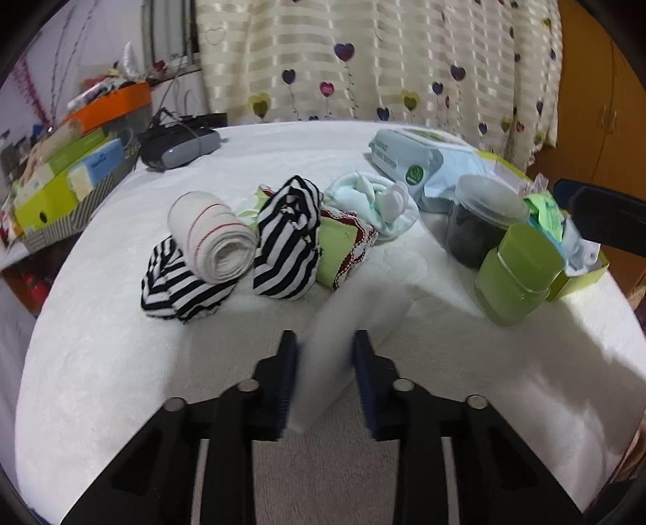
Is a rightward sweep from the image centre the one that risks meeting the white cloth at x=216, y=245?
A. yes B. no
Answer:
B.
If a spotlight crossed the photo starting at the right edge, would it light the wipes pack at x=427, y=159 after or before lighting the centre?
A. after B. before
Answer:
B.
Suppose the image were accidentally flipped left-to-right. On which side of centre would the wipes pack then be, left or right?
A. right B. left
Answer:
B.
